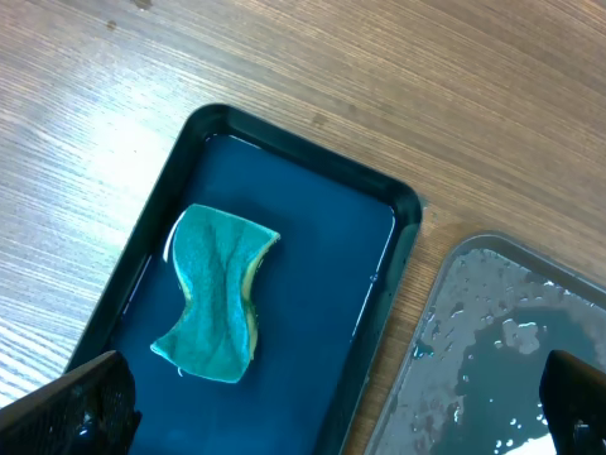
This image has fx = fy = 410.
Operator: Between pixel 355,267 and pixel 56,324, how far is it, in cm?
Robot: about 22.3 centimeters
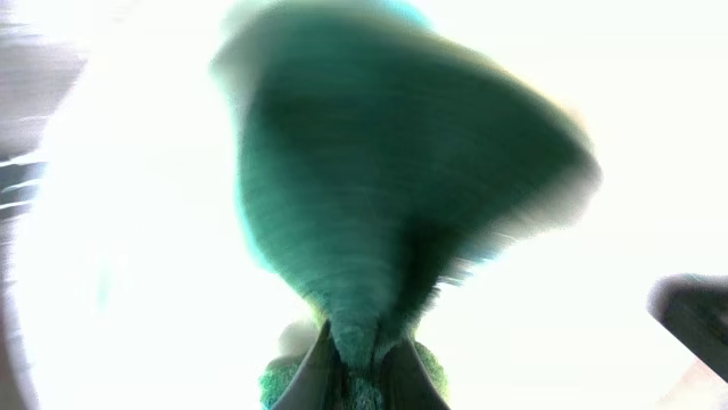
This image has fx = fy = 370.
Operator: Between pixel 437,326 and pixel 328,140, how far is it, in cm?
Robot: about 7.1 centimeters
